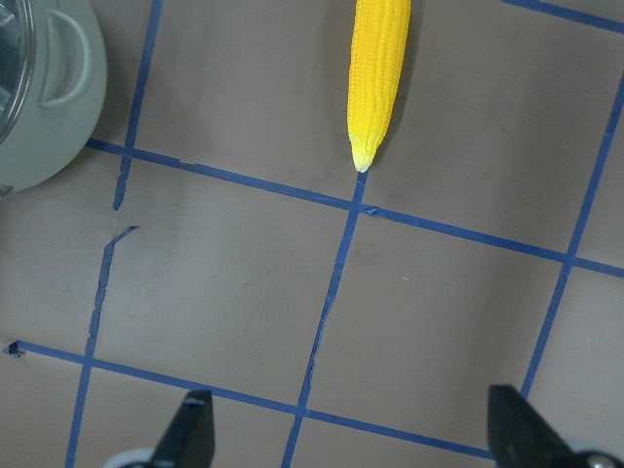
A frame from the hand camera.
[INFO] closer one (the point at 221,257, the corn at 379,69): the corn at 379,69
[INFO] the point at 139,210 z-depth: 478 millimetres
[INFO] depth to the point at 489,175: 470 millimetres
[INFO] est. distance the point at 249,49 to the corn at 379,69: 136 millimetres
